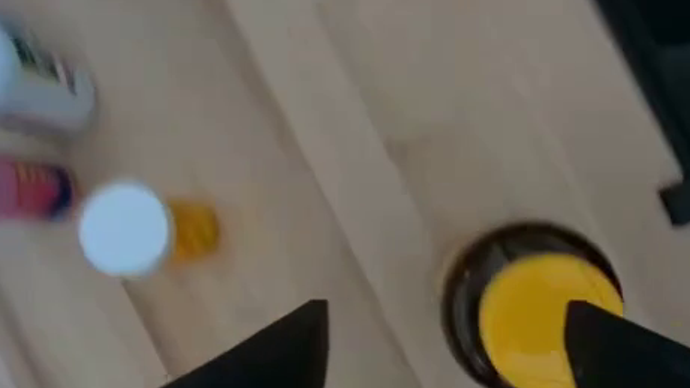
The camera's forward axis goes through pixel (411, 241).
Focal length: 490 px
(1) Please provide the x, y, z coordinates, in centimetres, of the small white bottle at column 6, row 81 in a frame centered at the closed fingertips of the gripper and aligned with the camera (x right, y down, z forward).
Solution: (-21.1, -9.9, 12.9)
